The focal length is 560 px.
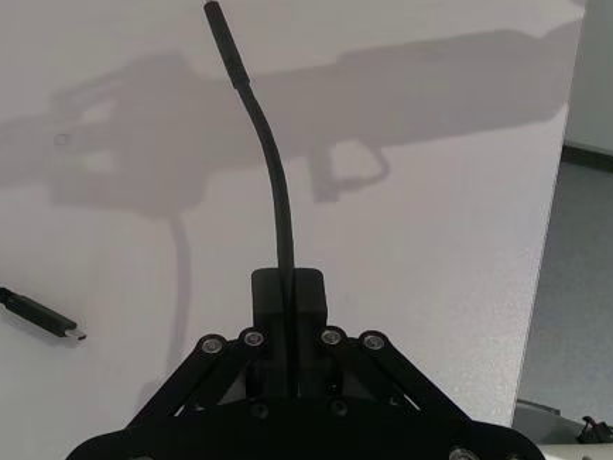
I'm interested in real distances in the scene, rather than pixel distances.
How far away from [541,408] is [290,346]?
92.0 cm

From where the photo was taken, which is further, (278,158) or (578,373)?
(578,373)

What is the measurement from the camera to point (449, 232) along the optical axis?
0.835ft

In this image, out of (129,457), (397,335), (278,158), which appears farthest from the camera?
(278,158)

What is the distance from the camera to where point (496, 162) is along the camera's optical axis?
0.897 feet

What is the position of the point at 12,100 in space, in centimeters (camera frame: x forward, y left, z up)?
(27.6, 15.3, 6.7)

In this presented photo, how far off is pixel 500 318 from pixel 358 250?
0.065 m

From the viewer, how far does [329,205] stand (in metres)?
0.257

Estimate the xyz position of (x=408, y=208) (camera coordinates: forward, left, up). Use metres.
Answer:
(0.259, -0.047, 0.010)

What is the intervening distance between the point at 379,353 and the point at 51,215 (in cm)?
17.2

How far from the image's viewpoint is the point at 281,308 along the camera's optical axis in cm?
15.7

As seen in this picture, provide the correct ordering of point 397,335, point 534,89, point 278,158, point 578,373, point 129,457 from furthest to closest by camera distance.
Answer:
1. point 578,373
2. point 534,89
3. point 278,158
4. point 397,335
5. point 129,457

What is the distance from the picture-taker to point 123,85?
0.933ft

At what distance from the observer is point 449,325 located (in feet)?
0.771

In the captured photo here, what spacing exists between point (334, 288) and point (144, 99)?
0.138 m

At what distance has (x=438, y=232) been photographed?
0.254 metres

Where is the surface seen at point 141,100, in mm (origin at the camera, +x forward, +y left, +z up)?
(280, 85, 66)

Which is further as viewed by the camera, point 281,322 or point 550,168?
point 550,168

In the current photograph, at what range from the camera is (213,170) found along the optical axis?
26.2 centimetres

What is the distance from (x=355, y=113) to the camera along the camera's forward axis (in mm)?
281

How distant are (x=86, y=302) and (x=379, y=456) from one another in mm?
163

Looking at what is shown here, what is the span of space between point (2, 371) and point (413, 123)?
21.6 cm

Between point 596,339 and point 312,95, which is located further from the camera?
point 596,339
